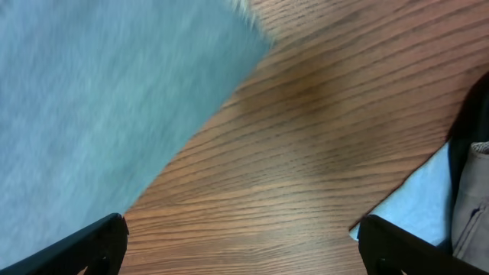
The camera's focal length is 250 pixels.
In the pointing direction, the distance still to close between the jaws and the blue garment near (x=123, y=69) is 154 millimetres.
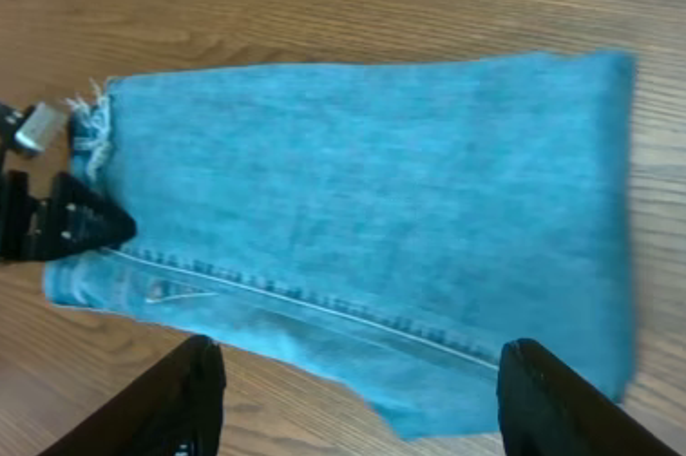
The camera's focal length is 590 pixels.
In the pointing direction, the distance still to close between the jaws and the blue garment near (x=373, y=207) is 313 millimetres.
